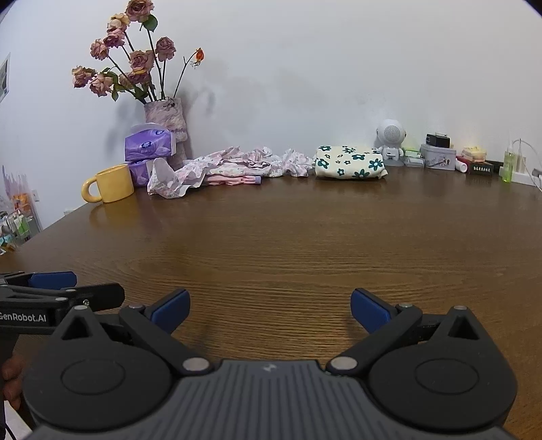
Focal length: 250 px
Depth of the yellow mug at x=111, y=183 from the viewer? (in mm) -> 526 mm
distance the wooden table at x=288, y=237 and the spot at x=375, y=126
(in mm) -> 565 mm
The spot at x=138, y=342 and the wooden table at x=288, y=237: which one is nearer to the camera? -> the spot at x=138, y=342
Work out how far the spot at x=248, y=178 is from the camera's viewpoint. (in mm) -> 539 mm
